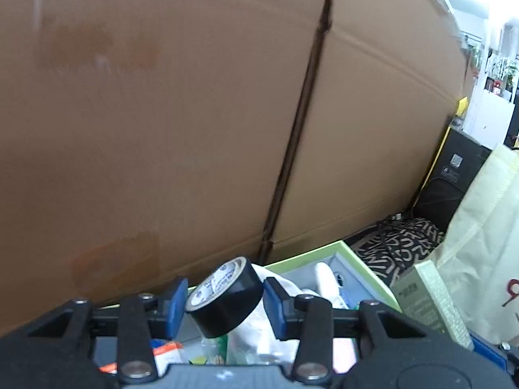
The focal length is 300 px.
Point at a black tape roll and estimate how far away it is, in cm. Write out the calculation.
Pixel: (230, 294)
Edges: (197, 323), (255, 272)
Span in pixels = √((255 - 197)² + (323 - 272)²) = 77 px
Real span ≈ 3.6 cm
Distance = focal length × real span / span in pixels = 300 × 3.6 / 77 = 14.0 cm
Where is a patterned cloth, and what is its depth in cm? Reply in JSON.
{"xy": [395, 245], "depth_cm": 51.4}
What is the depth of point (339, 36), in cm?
22.7
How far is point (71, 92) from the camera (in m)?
0.133
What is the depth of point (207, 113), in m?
0.194
